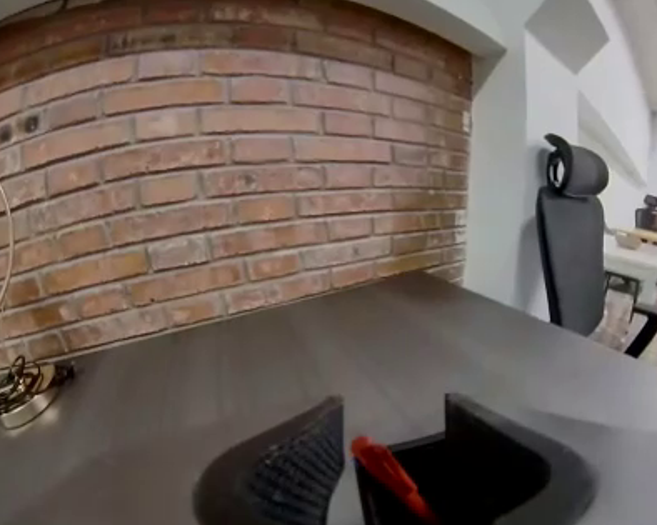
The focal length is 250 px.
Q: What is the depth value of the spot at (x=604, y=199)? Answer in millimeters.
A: Somewhere near 1330 mm.
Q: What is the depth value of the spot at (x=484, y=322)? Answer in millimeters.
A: Somewhere near 383 mm.
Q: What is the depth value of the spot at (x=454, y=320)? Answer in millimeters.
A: Somewhere near 406 mm.
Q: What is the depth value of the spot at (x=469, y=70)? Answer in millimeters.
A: Somewhere near 579 mm.
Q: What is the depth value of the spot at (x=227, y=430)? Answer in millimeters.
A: Somewhere near 252 mm.
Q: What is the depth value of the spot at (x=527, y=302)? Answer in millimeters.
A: Somewhere near 610 mm.
